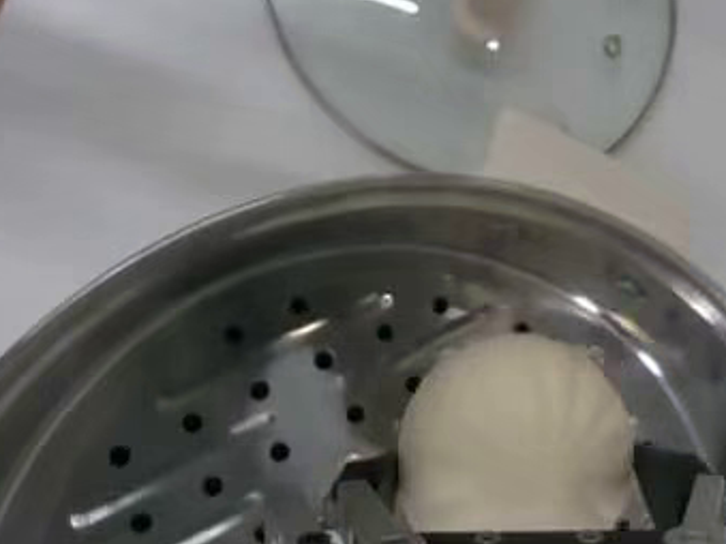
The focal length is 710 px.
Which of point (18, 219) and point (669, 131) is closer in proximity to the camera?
point (18, 219)

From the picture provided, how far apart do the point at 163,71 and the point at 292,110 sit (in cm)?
7.3

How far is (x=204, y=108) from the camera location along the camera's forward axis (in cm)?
43.1

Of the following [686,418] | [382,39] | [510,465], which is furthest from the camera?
[382,39]

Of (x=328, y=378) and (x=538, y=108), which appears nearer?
(x=328, y=378)

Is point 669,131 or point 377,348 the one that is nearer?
point 377,348

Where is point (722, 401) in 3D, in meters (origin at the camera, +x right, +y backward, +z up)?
(0.131, -0.239, -0.047)

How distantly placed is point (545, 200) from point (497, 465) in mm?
85

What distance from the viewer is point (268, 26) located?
445 millimetres

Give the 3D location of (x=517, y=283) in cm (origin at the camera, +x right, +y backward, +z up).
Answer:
(5.7, -25.5, -0.4)

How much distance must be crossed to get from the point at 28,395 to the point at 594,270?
17.2 centimetres

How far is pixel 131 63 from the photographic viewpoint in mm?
430

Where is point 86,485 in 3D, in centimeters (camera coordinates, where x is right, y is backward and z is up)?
(-9.0, -24.9, -7.1)

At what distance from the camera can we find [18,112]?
41.8 centimetres

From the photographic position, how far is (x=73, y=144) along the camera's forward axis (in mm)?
418

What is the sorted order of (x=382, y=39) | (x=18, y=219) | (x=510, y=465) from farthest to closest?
1. (x=382, y=39)
2. (x=18, y=219)
3. (x=510, y=465)

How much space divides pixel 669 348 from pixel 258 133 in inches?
10.98

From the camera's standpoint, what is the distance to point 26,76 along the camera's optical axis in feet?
1.384

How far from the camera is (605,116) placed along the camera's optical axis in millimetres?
462

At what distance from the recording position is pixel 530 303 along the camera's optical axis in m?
0.259

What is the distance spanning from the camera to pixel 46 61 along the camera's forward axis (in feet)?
1.392

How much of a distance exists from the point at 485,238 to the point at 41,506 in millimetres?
168

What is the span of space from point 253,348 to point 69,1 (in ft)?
0.895
